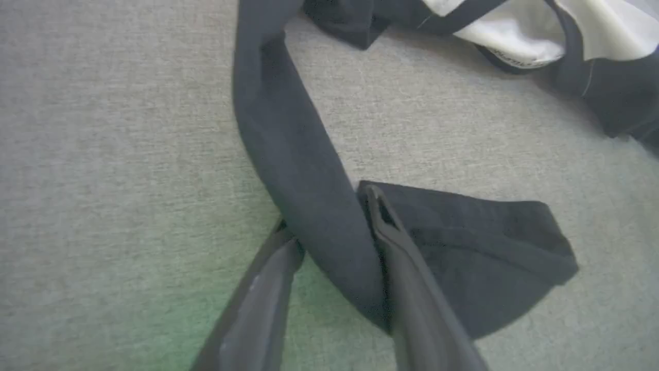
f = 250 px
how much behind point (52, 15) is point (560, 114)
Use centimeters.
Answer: 5.8 cm.
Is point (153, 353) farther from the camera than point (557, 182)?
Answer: No.
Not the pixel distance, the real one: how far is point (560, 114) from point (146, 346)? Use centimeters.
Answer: 27.5 cm.
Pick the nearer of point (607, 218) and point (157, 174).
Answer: Point (157, 174).
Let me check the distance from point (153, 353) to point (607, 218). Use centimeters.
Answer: 26.4 cm.
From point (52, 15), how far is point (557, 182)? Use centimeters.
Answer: 30.5 cm.
